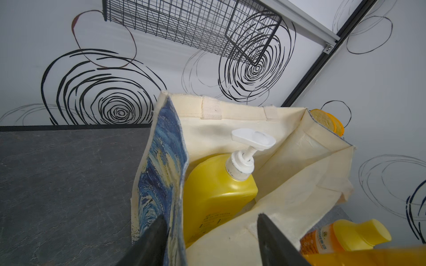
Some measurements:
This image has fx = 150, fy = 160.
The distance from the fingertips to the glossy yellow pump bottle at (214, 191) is 105 mm.
